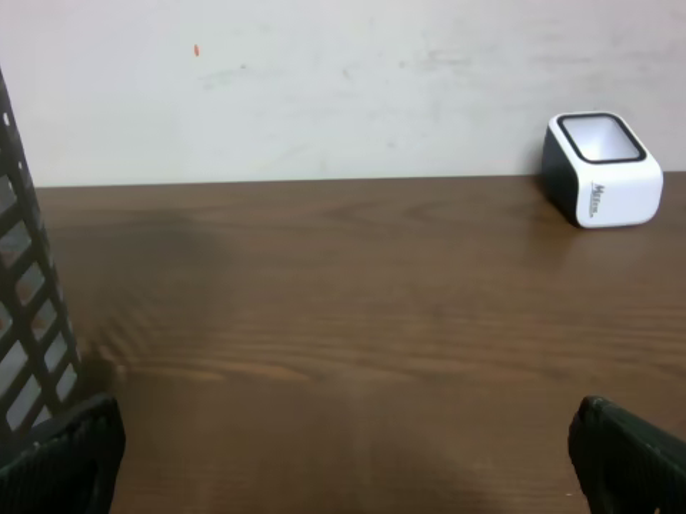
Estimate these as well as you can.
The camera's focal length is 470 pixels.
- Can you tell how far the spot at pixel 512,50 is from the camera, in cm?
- 52.9 cm
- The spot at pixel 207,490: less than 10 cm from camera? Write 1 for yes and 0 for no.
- 0
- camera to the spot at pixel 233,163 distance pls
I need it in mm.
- 619 mm
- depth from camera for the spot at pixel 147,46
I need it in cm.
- 54.2 cm
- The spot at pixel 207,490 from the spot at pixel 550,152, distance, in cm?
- 47.0 cm
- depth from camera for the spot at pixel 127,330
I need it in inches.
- 14.9 in
